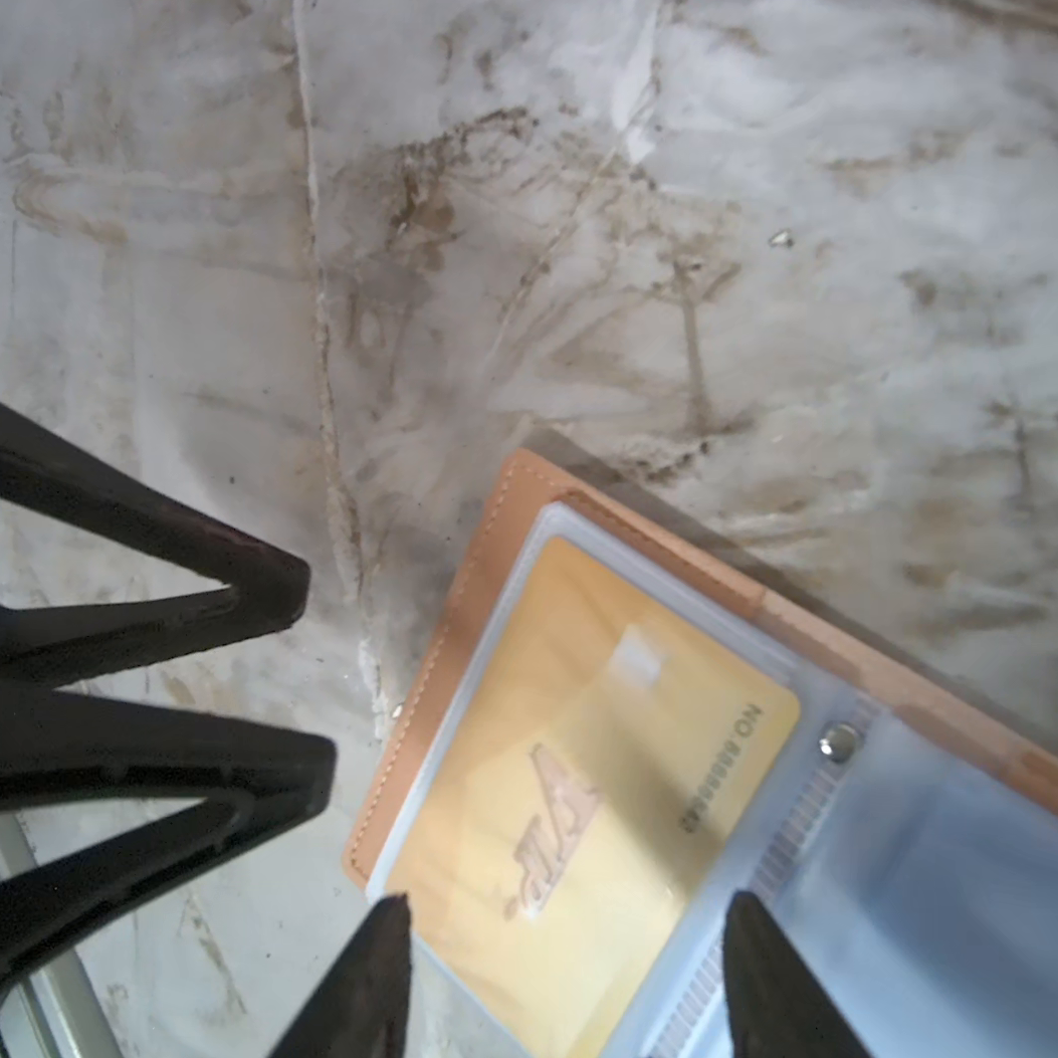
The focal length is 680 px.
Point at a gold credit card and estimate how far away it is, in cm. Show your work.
Pixel: (624, 729)
Edges: (464, 982), (680, 617)
Size in pixels = √((680 - 464)² + (982 - 617)²) = 424 px
True size ≈ 8.7 cm
Depth = focal length × true size / size in pixels = 680 × 8.7 / 424 = 14.0 cm
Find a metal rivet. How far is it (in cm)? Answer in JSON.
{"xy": [838, 737], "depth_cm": 11.7}
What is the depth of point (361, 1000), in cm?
7.4
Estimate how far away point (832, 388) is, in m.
0.120
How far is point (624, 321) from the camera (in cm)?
13.8
